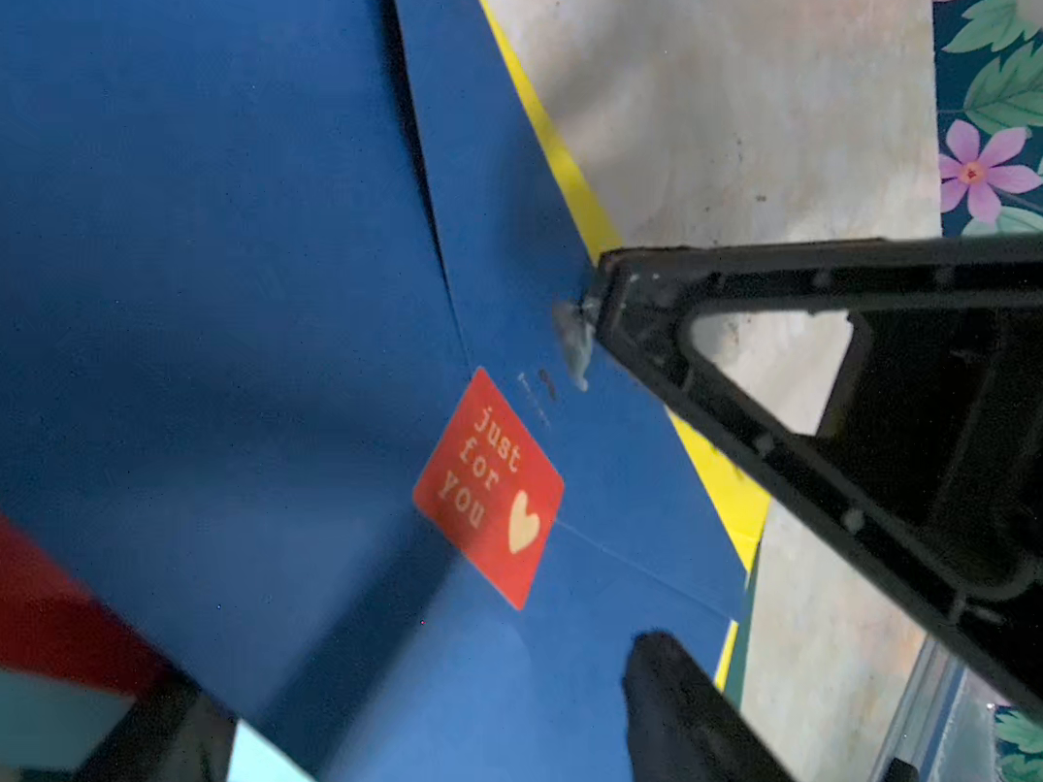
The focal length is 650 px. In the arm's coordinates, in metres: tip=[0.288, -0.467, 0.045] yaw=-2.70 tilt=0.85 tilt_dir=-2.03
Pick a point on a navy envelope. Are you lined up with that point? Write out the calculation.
Navy envelope: at (89, 128)
Where the gripper would land if it went straight down: (375, 619)
Error right in the picture ≈ -0.043 m
Error up in the picture ≈ 0.070 m
Picture right, in the arm's axes = (cos(yaw), sin(yaw)) = (cos(-2.70), sin(-2.70)) = (-0.904, -0.427)
Picture up, in the arm's axes = (-sin(yaw), cos(yaw)) = (0.427, -0.904)
Move = error right · picture right + error up · picture up = -0.043 · (-0.904, -0.427) + 0.070 · (0.427, -0.904) = (0.069, -0.045) m
New position = tip + move = (0.288, -0.467) + (0.069, -0.045) = (0.357, -0.512) m
Distance to move = √(0.069² + (-0.045)²) = 0.082 m
Lined up (within 0.02 m)? 0.082 ≥ 0.02, so no
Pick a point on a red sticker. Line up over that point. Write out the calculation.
Red sticker: at (490, 488)
Where the gripper would land if it went straight down: (375, 619)
Error right in the picture ≈ 0.028 m
Error up in the picture ≈ 0.015 m
Picture right, in the arm's axes = (cos(yaw), sin(yaw)) = (cos(-2.70), sin(-2.70)) = (-0.904, -0.427)
Picture up, in the arm's axes = (-sin(yaw), cos(yaw)) = (0.427, -0.904)
Move = error right · picture right + error up · picture up = 0.028 · (-0.904, -0.427) + 0.015 · (0.427, -0.904) = (-0.019, -0.026) m
New position = tip + move = (0.288, -0.467) + (-0.019, -0.026) = (0.269, -0.493) m
Distance to move = √((-0.019)² + (-0.026)²) = 0.032 m
Lined up already (within 0.02 m)? 0.032 ≥ 0.02, so no
